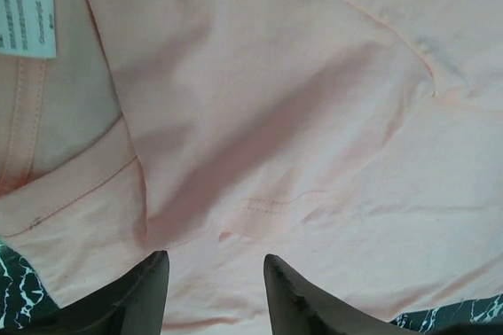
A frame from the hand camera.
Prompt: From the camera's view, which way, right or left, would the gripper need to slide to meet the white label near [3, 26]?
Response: left

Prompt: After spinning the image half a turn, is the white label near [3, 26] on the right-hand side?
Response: yes

